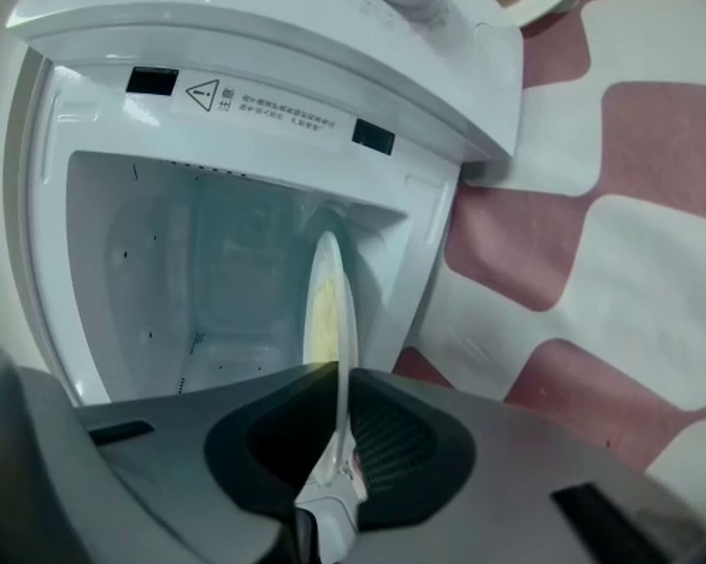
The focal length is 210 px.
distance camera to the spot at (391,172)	0.10 m
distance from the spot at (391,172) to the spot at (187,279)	0.32 m
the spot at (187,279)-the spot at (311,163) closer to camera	The spot at (311,163)
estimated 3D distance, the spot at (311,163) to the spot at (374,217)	0.07 m
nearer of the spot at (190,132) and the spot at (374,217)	The spot at (190,132)
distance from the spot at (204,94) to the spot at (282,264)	0.31 m
